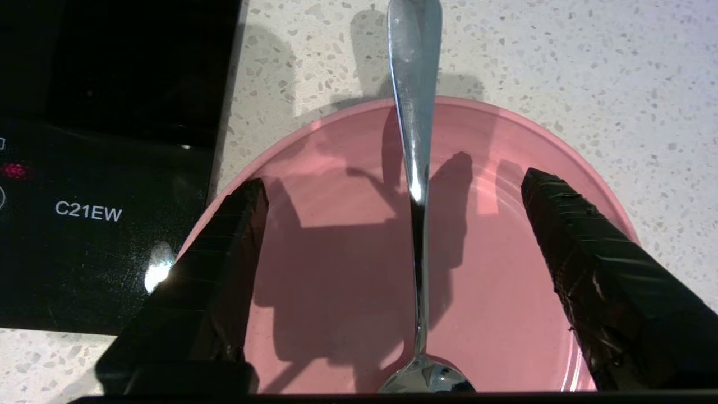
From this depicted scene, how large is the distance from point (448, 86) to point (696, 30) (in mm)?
154

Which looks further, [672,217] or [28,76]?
[672,217]

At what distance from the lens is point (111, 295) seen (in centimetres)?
13.5

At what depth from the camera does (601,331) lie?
7.8cm

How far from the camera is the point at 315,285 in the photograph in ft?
0.496

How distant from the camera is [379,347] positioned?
15.7 centimetres

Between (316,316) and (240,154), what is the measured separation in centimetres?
7.4

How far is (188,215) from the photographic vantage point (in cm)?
14.1

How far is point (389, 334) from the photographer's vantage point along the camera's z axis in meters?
0.158

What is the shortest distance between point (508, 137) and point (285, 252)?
4.20 inches

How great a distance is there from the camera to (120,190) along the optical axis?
0.445 ft

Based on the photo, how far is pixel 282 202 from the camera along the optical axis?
14.5cm

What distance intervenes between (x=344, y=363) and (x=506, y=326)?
77 mm

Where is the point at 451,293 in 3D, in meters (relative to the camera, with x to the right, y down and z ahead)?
(0.041, 0.039, 0.164)

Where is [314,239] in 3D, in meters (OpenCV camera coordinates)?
(-0.018, 0.014, 0.150)

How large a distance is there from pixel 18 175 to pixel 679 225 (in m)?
0.305

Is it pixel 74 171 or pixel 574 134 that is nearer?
pixel 74 171

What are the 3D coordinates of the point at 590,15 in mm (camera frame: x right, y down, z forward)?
(119, -98, 185)

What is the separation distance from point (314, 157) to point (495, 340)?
11.7 cm

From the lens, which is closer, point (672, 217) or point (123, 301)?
point (123, 301)

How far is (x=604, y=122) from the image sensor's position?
187 millimetres
